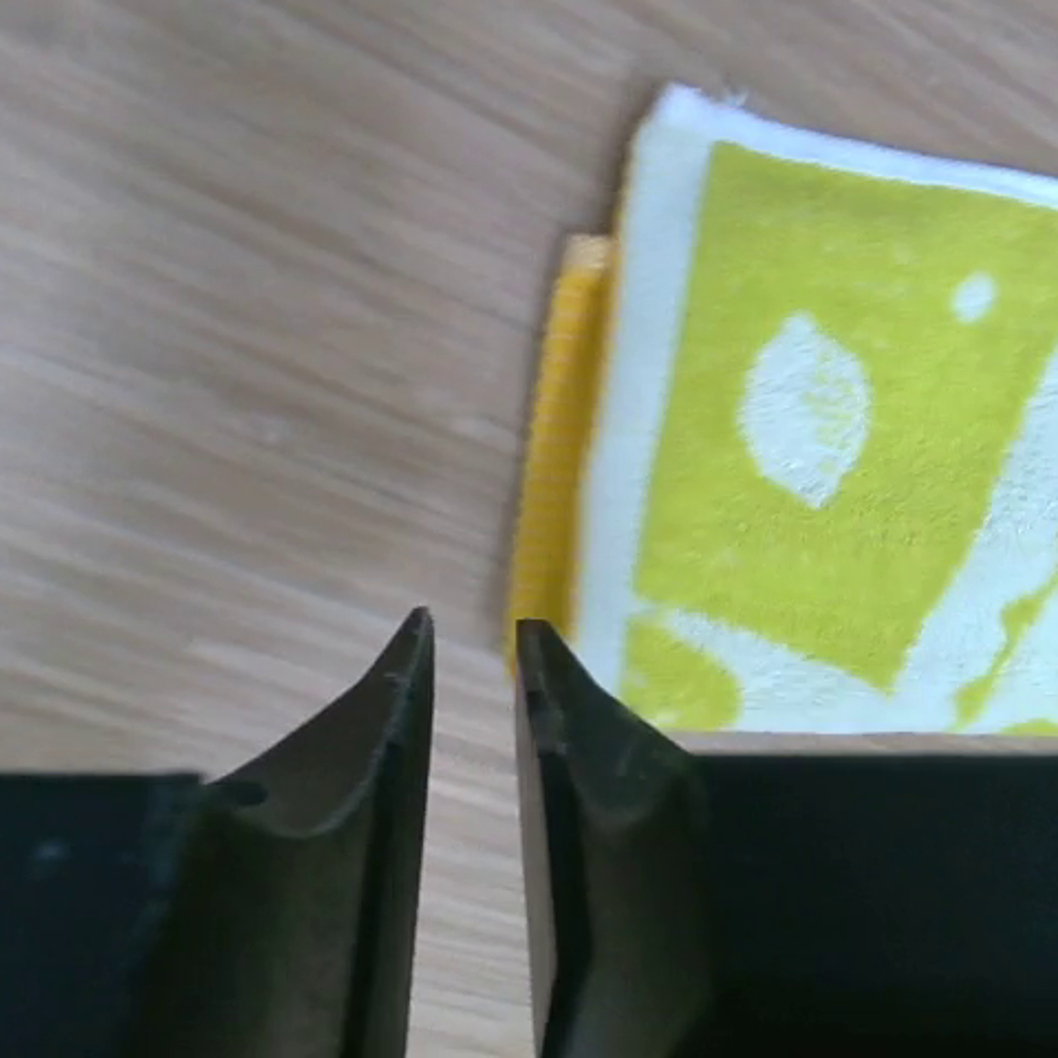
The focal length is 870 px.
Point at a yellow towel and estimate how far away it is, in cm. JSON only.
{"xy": [891, 452], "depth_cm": 20.0}
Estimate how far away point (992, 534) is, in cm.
21.4
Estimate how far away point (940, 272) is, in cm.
18.7
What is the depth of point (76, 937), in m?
0.030
